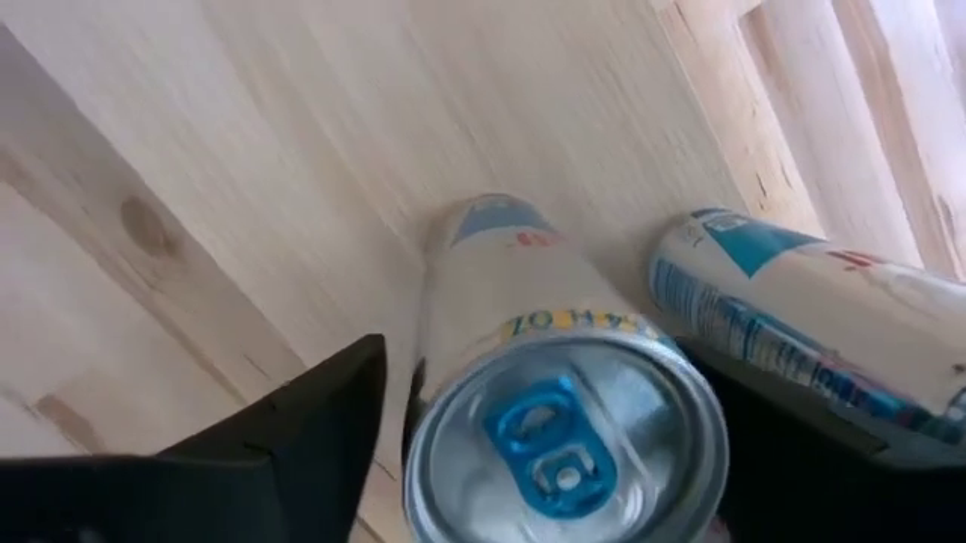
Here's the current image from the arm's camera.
How far left/right must the TCP travel to sit in line with the pale can located at (x=566, y=439)?
Answer:
0.1 cm right
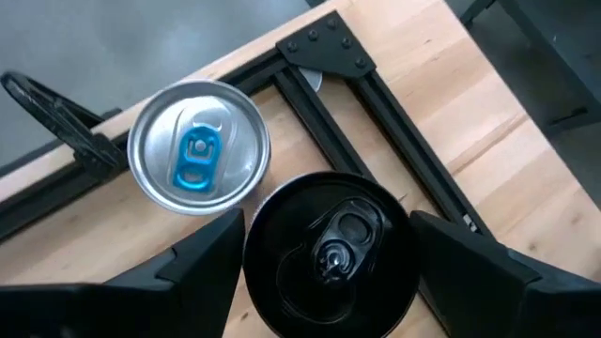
How far left/right must the TCP travel to sit in line with the black-topped can located at (x=331, y=246)?
Answer:
0.3 cm left
